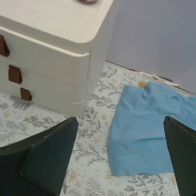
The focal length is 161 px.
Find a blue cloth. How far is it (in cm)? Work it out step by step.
Location: (152, 118)
Opposite edges: (159, 83), (159, 173)
Apparent size = 173 - 83 = 90 px
True size ≈ 25.5 cm
Distance from the camera = focal length × true size / apparent size = 161 × 25.5 / 90 = 45.6 cm
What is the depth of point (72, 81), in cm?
28.9
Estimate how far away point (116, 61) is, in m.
0.57
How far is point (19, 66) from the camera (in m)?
0.29
